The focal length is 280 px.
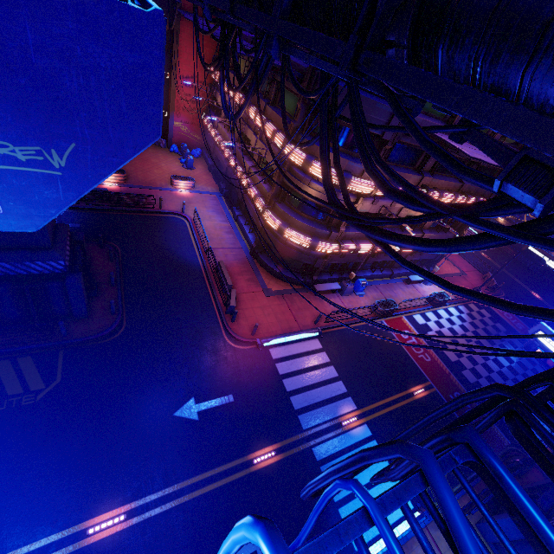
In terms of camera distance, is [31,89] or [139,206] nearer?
[31,89]

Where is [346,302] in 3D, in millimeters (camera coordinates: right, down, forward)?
(5688, 2084, 22609)

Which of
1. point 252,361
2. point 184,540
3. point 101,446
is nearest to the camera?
point 184,540

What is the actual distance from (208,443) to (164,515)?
2.78 m

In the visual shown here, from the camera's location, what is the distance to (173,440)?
481 inches

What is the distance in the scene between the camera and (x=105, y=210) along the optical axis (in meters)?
21.8

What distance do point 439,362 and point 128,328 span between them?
21744 mm

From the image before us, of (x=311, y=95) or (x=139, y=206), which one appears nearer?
(x=311, y=95)

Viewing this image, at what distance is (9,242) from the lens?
37.7ft

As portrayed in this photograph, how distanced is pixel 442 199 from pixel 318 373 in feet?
49.9

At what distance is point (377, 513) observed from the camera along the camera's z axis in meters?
1.32

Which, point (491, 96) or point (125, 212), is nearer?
point (491, 96)

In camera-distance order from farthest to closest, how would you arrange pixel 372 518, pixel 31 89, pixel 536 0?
pixel 31 89 > pixel 536 0 > pixel 372 518

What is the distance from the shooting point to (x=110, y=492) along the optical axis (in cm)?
1040

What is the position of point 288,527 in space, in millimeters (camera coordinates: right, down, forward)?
(475, 10192, 11266)

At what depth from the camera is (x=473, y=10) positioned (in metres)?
2.42

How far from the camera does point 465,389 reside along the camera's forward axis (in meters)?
19.9

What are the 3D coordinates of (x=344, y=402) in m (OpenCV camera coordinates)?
(3.92, 7.31, 16.19)

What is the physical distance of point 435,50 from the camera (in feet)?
9.34

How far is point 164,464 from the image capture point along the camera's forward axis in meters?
11.5

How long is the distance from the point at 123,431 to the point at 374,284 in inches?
857

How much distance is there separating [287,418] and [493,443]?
13.7m

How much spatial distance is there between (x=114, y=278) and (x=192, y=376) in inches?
320
